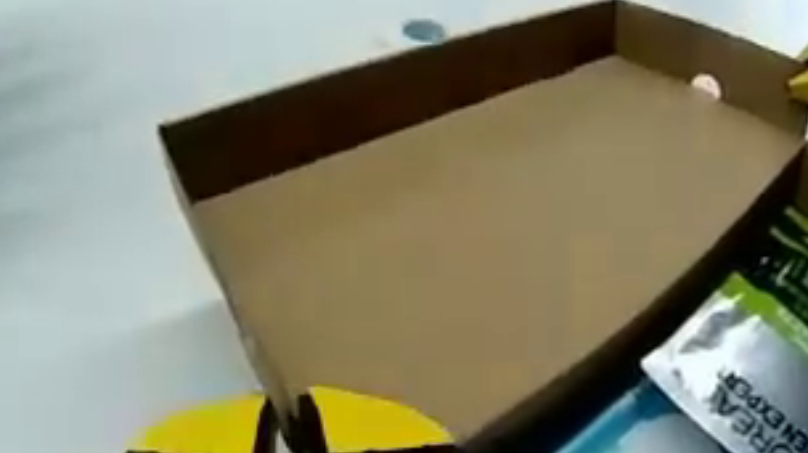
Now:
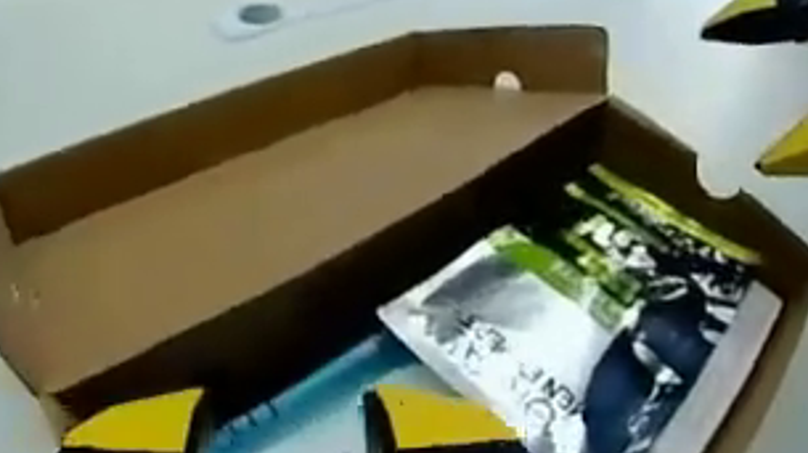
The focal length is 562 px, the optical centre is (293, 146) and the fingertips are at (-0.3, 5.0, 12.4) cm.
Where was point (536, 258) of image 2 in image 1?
[762, 304]
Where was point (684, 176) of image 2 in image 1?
out of view
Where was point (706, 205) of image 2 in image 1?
out of view
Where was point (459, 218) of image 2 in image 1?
[708, 266]
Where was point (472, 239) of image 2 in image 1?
[713, 285]
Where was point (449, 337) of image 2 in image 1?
[704, 386]
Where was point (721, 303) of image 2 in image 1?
out of view
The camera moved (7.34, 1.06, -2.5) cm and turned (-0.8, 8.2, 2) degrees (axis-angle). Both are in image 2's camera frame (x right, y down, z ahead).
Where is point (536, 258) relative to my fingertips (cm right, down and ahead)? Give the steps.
In image 1: (762, 304)
Lens distortion: too large to triangulate
Depth by eye ~ 22.5 cm
Right of the camera ~ 10.6 cm
Down from the camera ~ 4.9 cm
From the fingertips = (right, down, depth) - fingertips = (10.6, 4.9, 22.5) - (-0.3, 5.0, 12.4) = (10.9, -0.1, 10.1) cm
Between the fingers? no
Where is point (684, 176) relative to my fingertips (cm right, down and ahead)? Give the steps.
In image 1: out of view, so can't triangulate
Depth by eye ~ 23.1 cm
Right of the camera ~ 19.6 cm
Down from the camera ~ 1.5 cm
From the fingertips = (right, down, depth) - fingertips = (19.6, 1.5, 23.1) - (-0.3, 5.0, 12.4) = (19.9, -3.5, 10.7) cm
Between the fingers? no
